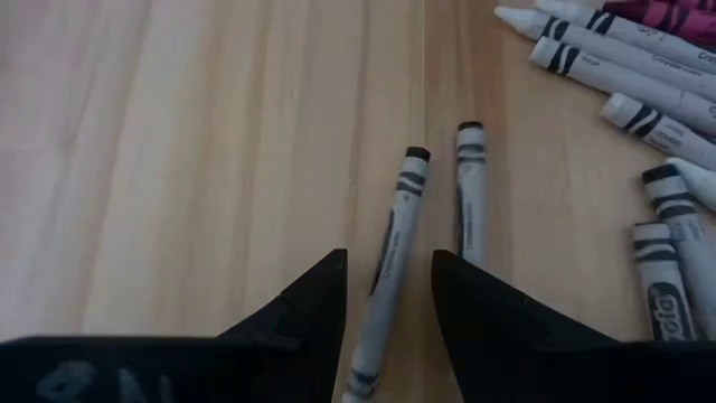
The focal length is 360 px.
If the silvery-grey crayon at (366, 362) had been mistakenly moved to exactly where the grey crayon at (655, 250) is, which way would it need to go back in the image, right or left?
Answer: left
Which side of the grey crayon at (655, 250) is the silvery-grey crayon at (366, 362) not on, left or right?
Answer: right
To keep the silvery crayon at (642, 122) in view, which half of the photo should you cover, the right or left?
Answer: left
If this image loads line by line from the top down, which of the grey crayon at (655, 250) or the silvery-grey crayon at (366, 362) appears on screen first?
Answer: the grey crayon
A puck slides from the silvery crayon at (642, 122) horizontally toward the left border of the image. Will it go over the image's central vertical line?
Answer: yes
